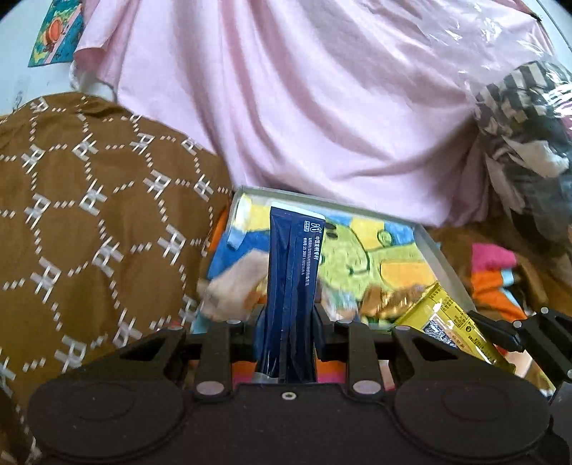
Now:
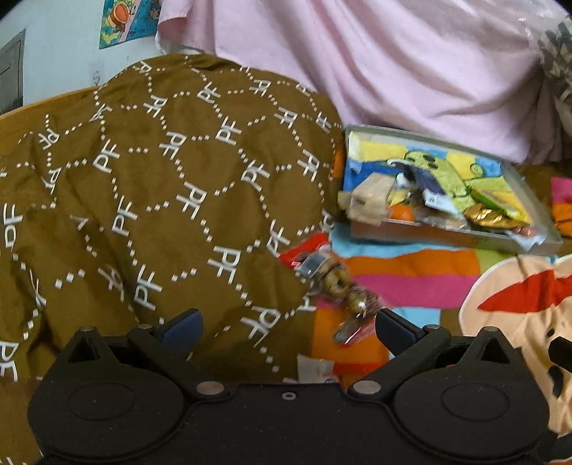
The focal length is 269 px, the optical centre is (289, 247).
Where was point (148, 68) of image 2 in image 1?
[45, 107]
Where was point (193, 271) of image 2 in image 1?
[42, 362]
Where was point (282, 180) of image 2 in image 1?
[137, 263]
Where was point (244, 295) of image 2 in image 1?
hidden
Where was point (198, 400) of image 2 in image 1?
on the gripper
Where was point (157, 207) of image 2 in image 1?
[14, 285]
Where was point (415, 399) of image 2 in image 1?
on the gripper
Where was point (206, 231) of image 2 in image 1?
[56, 317]
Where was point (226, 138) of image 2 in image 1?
[89, 207]
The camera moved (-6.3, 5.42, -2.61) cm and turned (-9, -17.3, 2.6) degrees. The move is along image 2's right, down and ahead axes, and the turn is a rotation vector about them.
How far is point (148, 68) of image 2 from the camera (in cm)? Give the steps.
Same point in image 1: (45, 107)
Lens distortion: too large to triangulate
Estimated depth: about 30.3 cm
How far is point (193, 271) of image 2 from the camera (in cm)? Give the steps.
Same point in image 1: (42, 362)
Lens distortion: too large to triangulate
Estimated depth: about 22.4 cm
